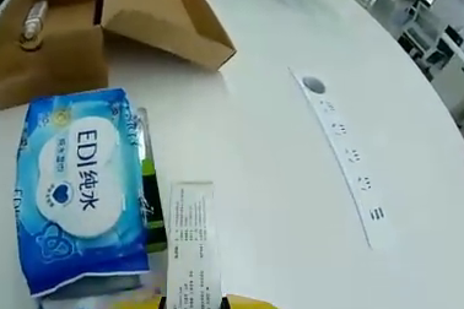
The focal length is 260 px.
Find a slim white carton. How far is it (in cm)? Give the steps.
Location: (192, 264)
Edge pixels: (167, 281), (220, 281)
Size in the image = 220 - 167 = 53 px
Real size ≈ 2.6 cm
Depth = focal length · real size / size in the image = 260 · 2.6 / 53 = 12.8 cm
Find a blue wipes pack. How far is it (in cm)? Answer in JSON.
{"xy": [81, 189], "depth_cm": 18.9}
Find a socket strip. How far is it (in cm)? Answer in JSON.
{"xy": [346, 152], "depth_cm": 29.6}
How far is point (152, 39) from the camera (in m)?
0.237
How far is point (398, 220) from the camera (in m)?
0.265
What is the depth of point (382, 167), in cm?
29.8
